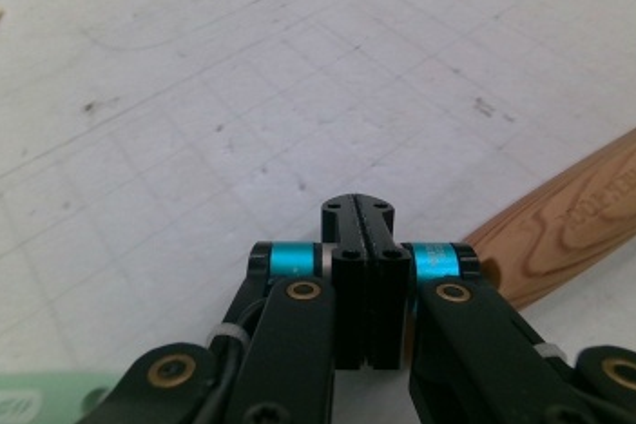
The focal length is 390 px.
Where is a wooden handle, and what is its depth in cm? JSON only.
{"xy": [568, 223], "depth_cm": 9.7}
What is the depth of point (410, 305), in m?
0.08
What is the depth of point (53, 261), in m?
0.11
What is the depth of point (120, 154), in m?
0.14
